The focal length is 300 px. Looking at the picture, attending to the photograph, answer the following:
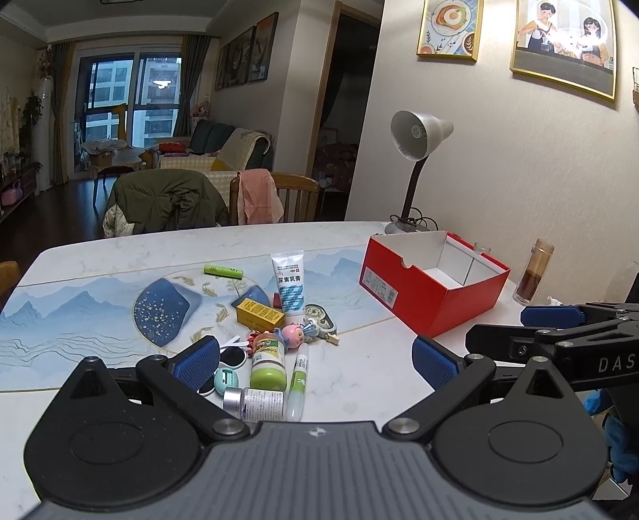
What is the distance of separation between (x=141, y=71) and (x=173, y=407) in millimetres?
5239

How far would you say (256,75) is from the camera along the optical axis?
2.433 meters

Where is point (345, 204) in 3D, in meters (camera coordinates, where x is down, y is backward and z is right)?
(-0.795, -3.784, 0.367)

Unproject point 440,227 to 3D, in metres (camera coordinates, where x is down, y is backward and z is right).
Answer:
(-0.155, -1.096, 0.485)

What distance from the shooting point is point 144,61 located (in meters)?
3.261

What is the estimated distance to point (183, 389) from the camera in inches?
2.92

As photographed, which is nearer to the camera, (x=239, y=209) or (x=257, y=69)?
(x=239, y=209)

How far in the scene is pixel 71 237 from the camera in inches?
80.71

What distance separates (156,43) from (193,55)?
68.2 cm

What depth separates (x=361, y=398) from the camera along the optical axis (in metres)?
0.371

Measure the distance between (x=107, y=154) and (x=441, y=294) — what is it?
3.541 metres

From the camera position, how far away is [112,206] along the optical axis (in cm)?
109.6

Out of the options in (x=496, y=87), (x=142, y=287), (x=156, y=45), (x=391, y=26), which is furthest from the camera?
(x=156, y=45)

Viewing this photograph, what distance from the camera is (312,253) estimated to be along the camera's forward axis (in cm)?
74.0

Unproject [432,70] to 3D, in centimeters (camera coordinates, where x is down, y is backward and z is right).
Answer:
(-80.1, -96.5, 47.3)

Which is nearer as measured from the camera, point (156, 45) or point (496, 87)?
point (496, 87)

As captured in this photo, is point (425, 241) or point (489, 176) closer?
point (425, 241)

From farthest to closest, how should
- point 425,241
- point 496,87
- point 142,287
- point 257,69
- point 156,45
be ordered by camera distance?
1. point 156,45
2. point 257,69
3. point 496,87
4. point 425,241
5. point 142,287

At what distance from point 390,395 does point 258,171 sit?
1188 millimetres

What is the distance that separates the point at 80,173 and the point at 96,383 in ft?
17.331

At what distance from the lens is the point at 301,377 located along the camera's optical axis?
0.366 metres

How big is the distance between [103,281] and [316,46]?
231.5 cm

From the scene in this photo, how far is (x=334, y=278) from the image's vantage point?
25.44 inches
